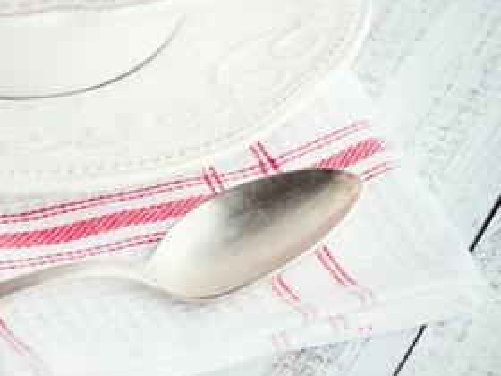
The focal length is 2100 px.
The spoon bowl at column 251, row 231 — how long is it?
a) 2.1 inches
b) 1.2 inches
a
Estimate how far from the lens the spoon bowl at column 251, row 231 is.
a) 19.3 inches
b) 35.1 inches
a
From where this photo was taken, how far away is the folded napkin at column 167, row 332?
a) 18.5 inches
b) 10.1 inches
a
